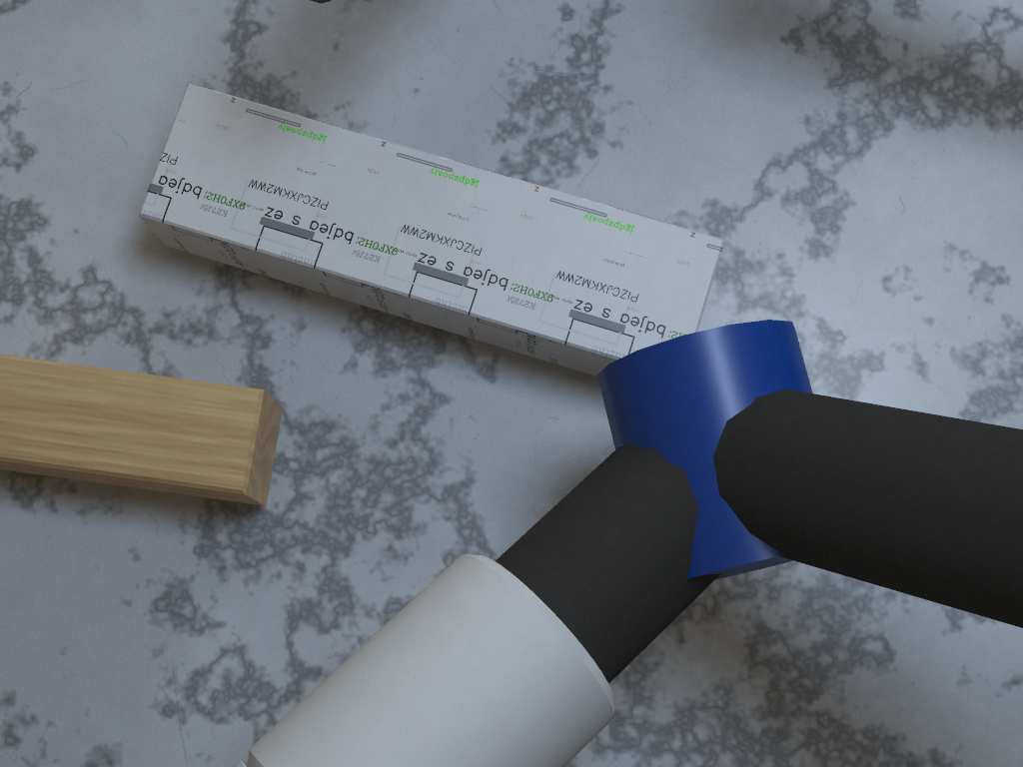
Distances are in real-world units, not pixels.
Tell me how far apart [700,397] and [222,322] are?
198 millimetres

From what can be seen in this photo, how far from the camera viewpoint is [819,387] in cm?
51.9

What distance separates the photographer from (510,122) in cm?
54.0

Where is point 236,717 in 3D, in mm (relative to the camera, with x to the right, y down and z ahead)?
(-90, 110, 505)

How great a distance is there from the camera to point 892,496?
0.351 metres

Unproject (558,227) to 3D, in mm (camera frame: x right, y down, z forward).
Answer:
(15, -50, 493)

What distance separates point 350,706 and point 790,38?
295mm

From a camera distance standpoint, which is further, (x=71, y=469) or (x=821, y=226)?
(x=821, y=226)

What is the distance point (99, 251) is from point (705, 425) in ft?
0.801

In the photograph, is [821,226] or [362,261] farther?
[821,226]

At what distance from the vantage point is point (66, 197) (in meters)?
0.541

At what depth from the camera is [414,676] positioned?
0.376 meters

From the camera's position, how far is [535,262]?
19.34 inches

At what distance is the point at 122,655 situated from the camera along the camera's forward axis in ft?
1.674

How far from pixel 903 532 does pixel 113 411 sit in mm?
259

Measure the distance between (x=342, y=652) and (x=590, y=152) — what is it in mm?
191

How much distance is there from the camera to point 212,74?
548 millimetres

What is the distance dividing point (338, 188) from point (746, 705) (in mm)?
214

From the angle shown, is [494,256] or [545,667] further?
[494,256]

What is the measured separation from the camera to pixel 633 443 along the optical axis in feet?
1.360

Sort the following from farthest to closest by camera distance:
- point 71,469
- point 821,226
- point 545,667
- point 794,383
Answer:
1. point 821,226
2. point 71,469
3. point 794,383
4. point 545,667

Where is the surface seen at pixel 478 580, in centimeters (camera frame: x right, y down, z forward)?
(-0.8, 5.0, 38.9)

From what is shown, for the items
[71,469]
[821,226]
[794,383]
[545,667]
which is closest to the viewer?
[545,667]
